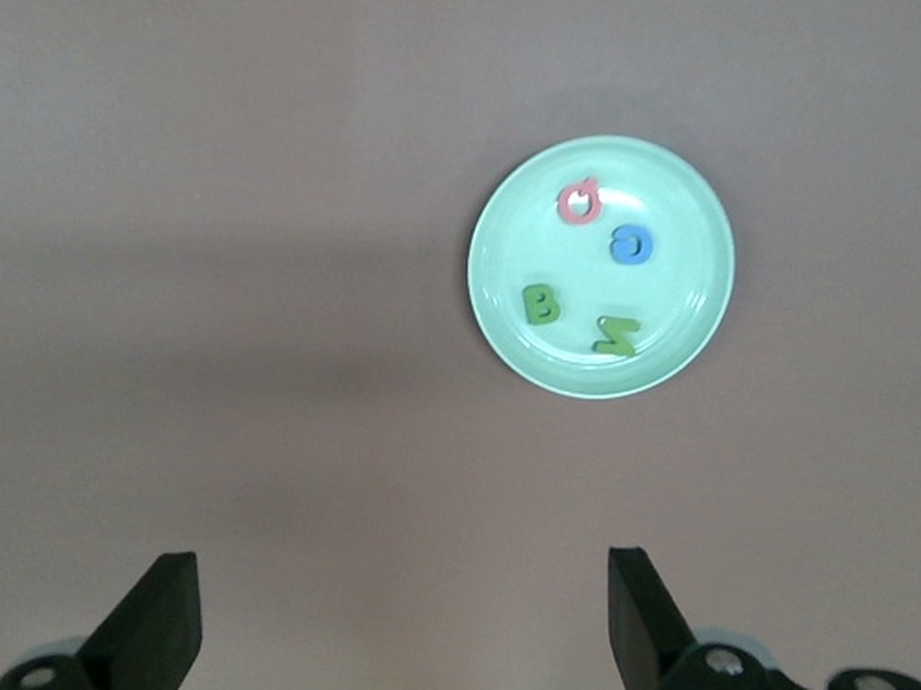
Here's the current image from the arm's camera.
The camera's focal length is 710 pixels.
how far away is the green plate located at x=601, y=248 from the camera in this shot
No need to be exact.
About 0.55 m from the camera.
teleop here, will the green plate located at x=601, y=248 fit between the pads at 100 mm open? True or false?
False.
